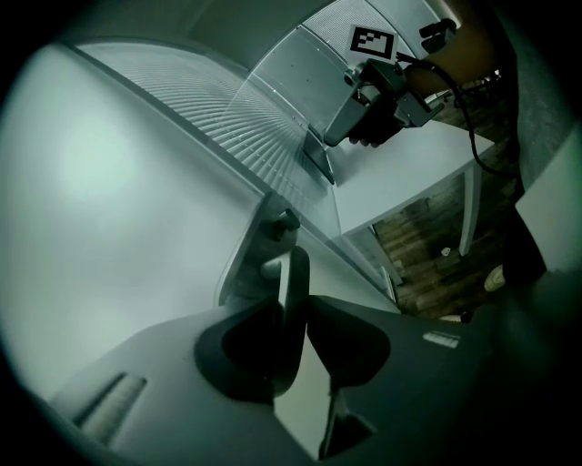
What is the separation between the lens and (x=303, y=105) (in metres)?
1.701

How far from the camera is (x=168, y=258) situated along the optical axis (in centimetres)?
12.0

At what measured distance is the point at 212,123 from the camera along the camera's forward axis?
271mm

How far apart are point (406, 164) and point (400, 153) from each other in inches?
3.57

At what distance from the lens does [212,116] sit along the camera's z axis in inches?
11.24

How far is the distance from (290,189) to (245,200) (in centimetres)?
18.1

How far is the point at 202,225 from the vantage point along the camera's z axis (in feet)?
0.544

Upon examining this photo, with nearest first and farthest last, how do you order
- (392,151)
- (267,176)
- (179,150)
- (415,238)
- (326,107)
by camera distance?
(179,150)
(267,176)
(392,151)
(415,238)
(326,107)

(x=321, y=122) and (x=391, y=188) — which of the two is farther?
(x=321, y=122)

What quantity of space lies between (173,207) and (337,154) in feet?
3.392

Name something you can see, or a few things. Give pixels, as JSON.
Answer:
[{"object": "lever", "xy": [294, 282]}]

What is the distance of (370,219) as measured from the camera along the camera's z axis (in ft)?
1.321

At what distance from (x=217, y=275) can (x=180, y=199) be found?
0.378ft

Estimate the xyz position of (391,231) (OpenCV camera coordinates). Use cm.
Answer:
(84.5, 1.3, 101.2)

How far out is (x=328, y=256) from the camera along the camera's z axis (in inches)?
13.54

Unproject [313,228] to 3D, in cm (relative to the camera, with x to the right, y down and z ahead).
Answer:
(5.3, -0.3, 33.5)

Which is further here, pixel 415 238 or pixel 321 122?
pixel 321 122

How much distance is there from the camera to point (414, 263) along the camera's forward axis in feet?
2.463
